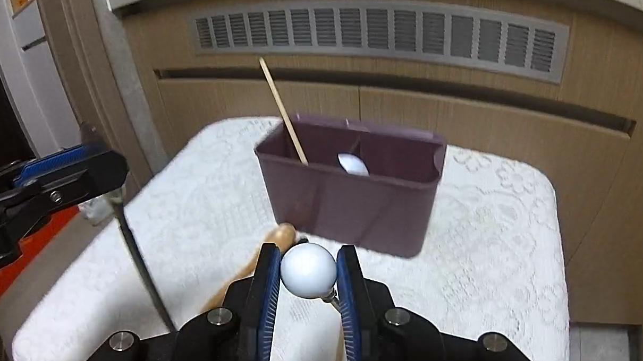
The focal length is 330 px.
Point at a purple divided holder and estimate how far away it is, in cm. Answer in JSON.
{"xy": [353, 201], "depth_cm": 31.2}
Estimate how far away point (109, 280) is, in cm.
33.9
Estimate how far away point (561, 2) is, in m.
0.270
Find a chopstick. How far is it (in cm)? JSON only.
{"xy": [284, 113], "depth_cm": 38.2}
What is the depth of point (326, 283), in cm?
11.2
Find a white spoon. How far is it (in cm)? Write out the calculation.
Position in the image: (353, 165)
Edge pixels: (339, 153), (366, 176)
Size in the image = √((366 − 339)² + (176 − 153)²) = 35 px
Actual size ≈ 3.5 cm
Depth = focal length × actual size / size in the image = 330 × 3.5 / 35 = 33.0 cm
